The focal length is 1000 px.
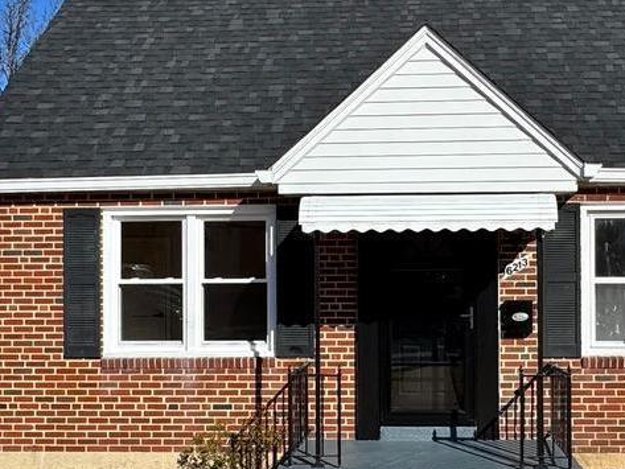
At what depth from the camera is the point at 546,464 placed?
858 centimetres

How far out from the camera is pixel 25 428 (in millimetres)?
10368

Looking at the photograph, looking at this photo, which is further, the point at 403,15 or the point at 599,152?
the point at 403,15

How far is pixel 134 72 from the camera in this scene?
1139 centimetres

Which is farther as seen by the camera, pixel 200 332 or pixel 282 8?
pixel 282 8

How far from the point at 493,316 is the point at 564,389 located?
1157 mm

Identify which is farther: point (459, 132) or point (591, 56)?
point (591, 56)

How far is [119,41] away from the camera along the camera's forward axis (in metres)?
11.9

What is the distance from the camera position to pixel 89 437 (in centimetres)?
1024

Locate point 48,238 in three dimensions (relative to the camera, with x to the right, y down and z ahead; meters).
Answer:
(-2.60, 0.03, 10.30)

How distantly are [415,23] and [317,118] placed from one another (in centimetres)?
215

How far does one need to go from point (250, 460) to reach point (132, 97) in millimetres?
4066

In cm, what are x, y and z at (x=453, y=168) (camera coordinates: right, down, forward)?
(126, -59, 887)

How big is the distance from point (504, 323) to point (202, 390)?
9.91ft

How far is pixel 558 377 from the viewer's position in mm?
9159

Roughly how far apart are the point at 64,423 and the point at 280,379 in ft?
7.17

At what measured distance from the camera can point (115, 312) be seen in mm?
10311

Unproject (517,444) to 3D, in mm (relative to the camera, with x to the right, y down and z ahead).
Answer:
(1953, 2004, 9528)

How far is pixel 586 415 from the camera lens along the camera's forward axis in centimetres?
955

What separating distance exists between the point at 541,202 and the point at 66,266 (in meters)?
4.70

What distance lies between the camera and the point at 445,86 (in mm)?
8882
